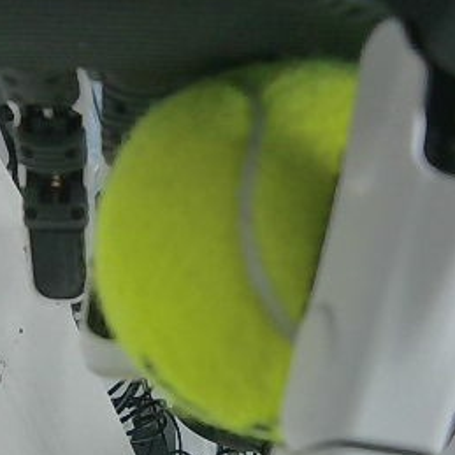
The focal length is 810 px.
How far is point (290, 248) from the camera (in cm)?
10.0
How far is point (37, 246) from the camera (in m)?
0.20
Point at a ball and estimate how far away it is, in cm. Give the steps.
Location: (209, 259)
Endpoints: (170, 404), (246, 68)
Apparent size = √((246 − 170)² + (404 − 68)²) = 344 px
True size ≈ 4.6 cm
Depth = focal length × true size ÷ apparent size = 810 × 4.6 ÷ 344 = 10.8 cm
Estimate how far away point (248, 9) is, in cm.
8.8
